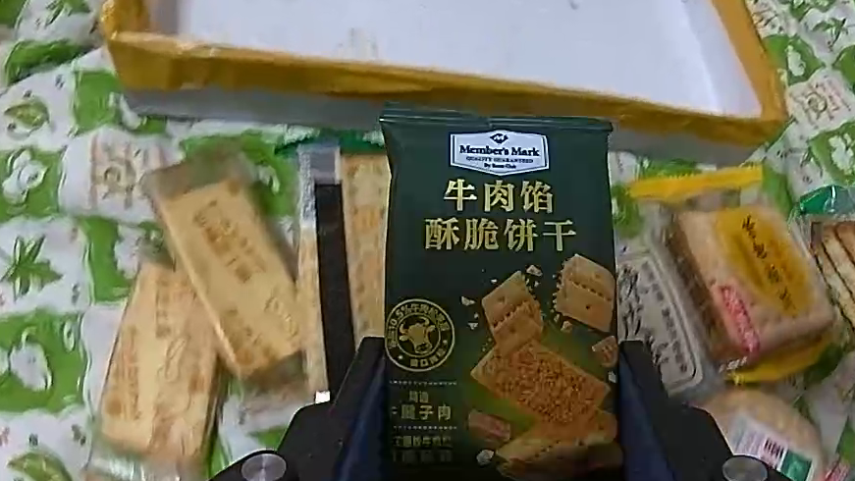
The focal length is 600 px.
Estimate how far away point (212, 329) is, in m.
0.18
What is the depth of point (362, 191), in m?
0.20
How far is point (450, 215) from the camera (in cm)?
12.0
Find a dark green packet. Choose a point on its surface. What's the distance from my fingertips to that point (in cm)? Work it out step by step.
Where the fingertips would meet: at (499, 352), depth ≈ 13.1 cm
Dark green packet: at (501, 318), depth ≈ 11.2 cm
Forward = object depth − fingertip depth = 11.2 − 13.1 = -1.9 cm
Right of the fingertips ≈ 0.0 cm
Down from the fingertips ≈ -1.2 cm
Straight-line distance = √(forward² + right² + down²) = √((-1.9)² + 0.0² + (-1.2)²) = 2.2 cm
